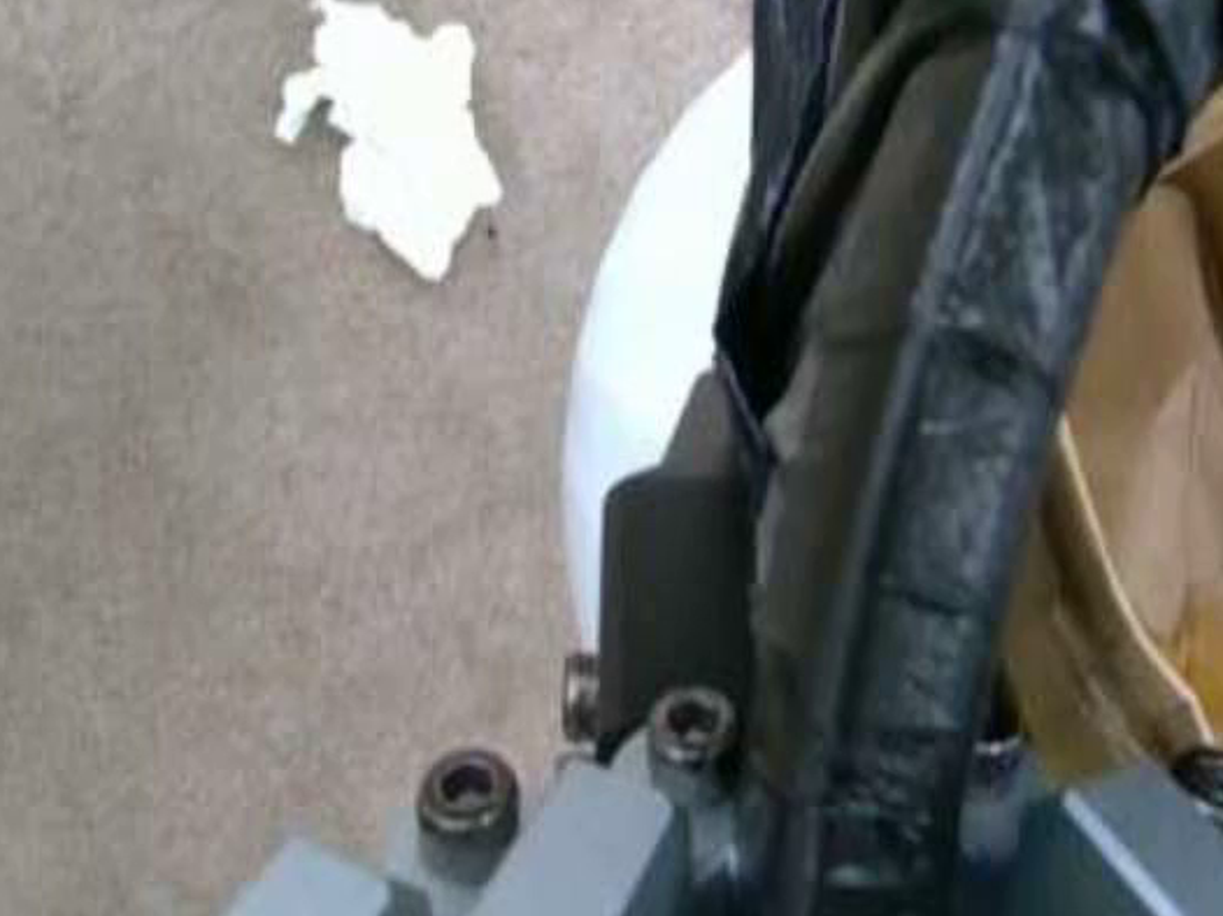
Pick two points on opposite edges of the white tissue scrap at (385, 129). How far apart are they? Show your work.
True size ≈ 9.6 cm
Edges: (339, 193), (461, 25)
Size in the image = √((461 - 339)² + (193 - 25)²) = 208 px
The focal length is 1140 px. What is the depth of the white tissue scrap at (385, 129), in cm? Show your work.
Depth = focal length · true size / size in the image = 1140 · 9.6 / 208 = 52.6 cm
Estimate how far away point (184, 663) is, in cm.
45.8
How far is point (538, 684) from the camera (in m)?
0.530
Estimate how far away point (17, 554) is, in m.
0.437
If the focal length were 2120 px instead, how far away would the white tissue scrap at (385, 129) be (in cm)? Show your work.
Depth = focal length · true size / size in the image = 2120 · 9.6 / 208 = 97.8 cm
